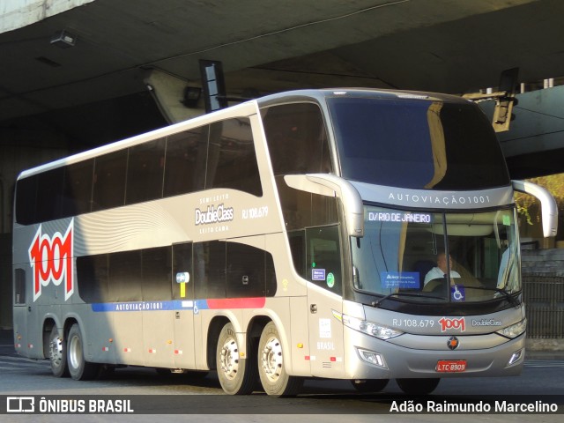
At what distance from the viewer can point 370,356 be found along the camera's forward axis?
497 inches

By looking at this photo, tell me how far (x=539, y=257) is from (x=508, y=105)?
11.6 metres

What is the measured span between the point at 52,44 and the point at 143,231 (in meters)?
12.3

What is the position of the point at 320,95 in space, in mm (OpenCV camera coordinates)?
(478, -1445, 13617)

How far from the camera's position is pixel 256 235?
14.7 metres

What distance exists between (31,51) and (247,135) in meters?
16.6

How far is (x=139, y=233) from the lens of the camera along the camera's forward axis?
17.9 meters

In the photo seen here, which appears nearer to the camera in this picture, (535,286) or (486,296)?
(486,296)

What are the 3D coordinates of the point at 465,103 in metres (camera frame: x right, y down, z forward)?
(2.41, -1.42, 14.35)

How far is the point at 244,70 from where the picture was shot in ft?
104

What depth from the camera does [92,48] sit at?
28.9 meters

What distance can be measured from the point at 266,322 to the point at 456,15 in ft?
37.5

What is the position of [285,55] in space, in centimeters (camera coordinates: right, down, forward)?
(10, -391, 2748)

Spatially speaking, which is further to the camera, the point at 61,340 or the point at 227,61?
the point at 227,61

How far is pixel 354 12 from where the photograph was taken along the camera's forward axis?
24.0 metres

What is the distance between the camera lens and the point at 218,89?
89.6 feet

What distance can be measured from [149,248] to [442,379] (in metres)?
5.66

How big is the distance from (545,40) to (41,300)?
13915 mm

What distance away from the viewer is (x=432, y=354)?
12703 mm

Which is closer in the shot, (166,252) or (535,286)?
(166,252)

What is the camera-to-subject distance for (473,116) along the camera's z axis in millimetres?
14242

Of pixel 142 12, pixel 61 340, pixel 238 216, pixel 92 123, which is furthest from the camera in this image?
pixel 92 123

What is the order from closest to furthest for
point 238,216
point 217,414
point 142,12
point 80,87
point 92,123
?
point 217,414 < point 238,216 < point 142,12 < point 80,87 < point 92,123
